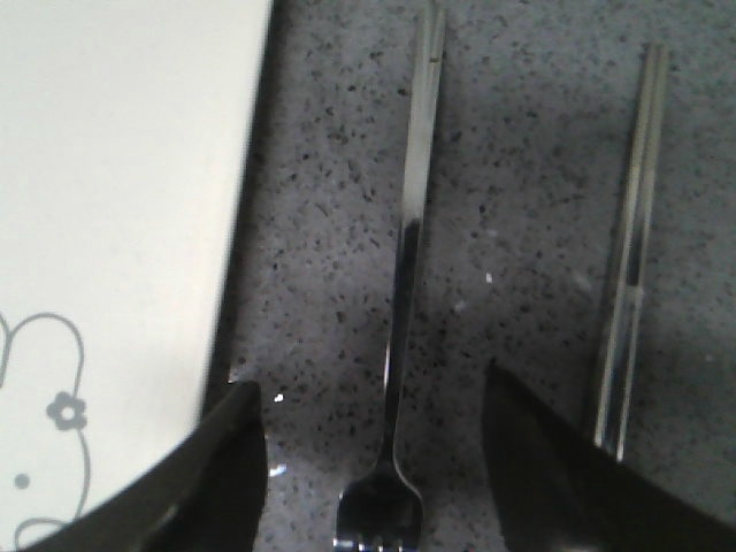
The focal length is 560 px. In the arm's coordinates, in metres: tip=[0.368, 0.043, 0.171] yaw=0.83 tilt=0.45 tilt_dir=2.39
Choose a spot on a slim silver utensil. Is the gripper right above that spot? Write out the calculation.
Slim silver utensil: at (616, 357)
Going straight down, the gripper lands at: (377, 385)
Error right in the picture: about 0.072 m
Error up in the picture: about 0.007 m
Picture right, in the arm's axes = (cos(yaw), sin(yaw)) = (cos(0.83), sin(0.83)) = (0.675, 0.738)
Picture up, in the arm's axes = (-sin(yaw), cos(yaw)) = (-0.738, 0.675)
Move = error right * picture right + error up * picture up = 0.072 * (0.675, 0.738) + 0.007 * (-0.738, 0.675) = (0.043, 0.058) m
Goal = tip + move = (0.368, 0.043) + (0.043, 0.058) = (0.411, 0.101) m
Distance to move = sqrt(0.043^2 + 0.058^2) = 0.072 m
Lined up (within 0.02 m)? 0.072 >= 0.02, so no
